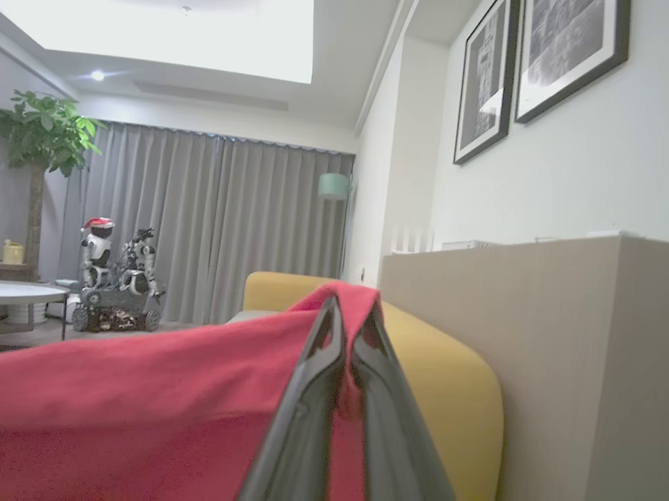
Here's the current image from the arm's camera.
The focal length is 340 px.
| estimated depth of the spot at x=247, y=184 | 386 cm |
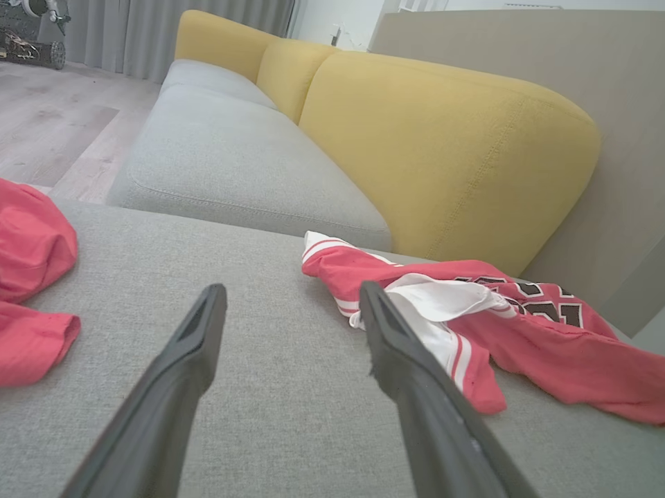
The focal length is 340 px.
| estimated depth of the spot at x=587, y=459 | 28 cm |
